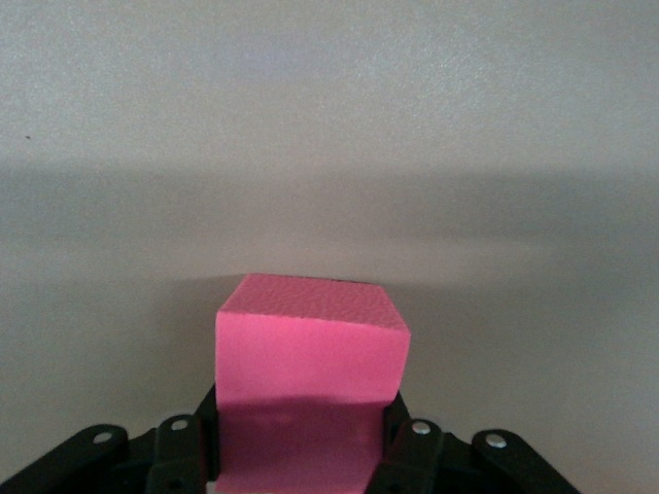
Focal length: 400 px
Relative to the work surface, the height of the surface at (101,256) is 0.0 centimeters.
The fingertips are 2.3 centimeters off the work surface.
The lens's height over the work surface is 16.3 centimeters.
